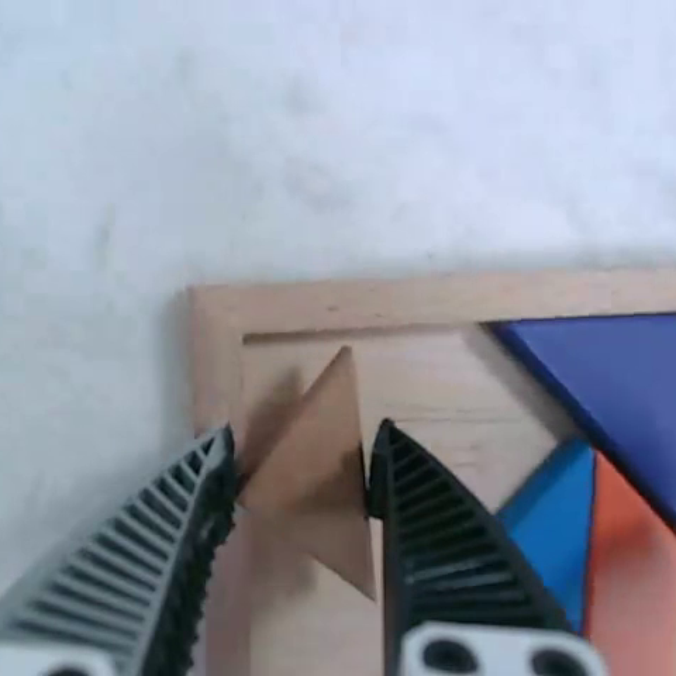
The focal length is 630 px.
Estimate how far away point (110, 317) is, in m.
0.12
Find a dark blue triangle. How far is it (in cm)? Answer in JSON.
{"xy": [621, 372], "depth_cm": 13.5}
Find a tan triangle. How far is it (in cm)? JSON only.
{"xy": [306, 489], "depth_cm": 11.4}
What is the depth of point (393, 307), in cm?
12.8
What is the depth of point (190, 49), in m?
0.12
